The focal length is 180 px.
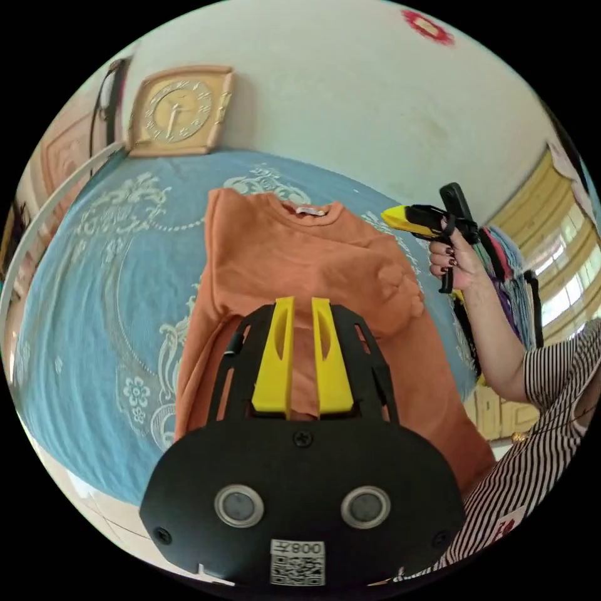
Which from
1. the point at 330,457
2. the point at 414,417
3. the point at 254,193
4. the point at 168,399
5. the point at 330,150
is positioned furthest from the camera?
the point at 330,150

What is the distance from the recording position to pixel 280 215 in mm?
401

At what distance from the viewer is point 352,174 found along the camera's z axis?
0.726 m

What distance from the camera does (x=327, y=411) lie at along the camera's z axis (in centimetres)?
6.2

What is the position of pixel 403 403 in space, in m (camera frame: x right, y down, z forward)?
(0.193, 0.188, 0.278)

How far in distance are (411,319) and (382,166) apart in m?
0.818

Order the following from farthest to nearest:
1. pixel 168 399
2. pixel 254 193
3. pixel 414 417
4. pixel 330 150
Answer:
pixel 330 150 → pixel 254 193 → pixel 414 417 → pixel 168 399

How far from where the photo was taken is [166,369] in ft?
0.628

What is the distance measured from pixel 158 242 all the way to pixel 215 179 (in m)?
0.287

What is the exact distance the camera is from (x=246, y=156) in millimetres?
518

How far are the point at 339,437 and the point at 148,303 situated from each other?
1.020 ft

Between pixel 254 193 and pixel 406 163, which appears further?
pixel 406 163

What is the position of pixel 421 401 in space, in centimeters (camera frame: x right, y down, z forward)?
(25.0, 20.2, 29.1)

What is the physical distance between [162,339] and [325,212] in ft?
1.662

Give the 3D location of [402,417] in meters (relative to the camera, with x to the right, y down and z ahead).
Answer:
(0.187, 0.210, 0.261)

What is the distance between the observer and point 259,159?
53.2 cm

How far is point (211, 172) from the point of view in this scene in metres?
0.408

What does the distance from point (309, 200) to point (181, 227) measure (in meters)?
0.385

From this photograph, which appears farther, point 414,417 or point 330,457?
point 414,417

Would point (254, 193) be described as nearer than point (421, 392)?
No

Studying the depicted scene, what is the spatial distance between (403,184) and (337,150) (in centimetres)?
44.8

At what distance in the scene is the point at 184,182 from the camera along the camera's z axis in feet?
1.156

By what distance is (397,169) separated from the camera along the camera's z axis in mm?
684
